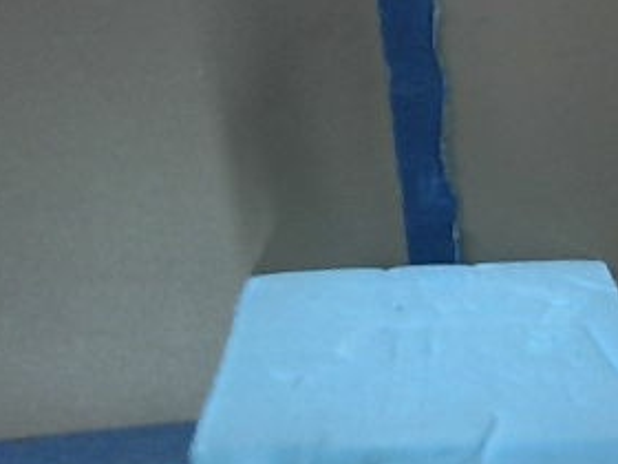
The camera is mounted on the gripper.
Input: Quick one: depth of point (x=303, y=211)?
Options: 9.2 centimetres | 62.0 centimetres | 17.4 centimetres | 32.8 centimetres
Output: 17.4 centimetres
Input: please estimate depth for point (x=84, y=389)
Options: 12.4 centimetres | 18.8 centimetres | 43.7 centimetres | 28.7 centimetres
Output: 18.8 centimetres
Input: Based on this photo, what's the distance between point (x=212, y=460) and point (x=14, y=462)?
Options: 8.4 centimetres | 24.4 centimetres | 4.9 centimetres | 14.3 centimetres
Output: 8.4 centimetres
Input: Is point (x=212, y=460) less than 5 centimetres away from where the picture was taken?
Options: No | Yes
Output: No
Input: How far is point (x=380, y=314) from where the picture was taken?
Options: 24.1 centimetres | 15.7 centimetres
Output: 15.7 centimetres
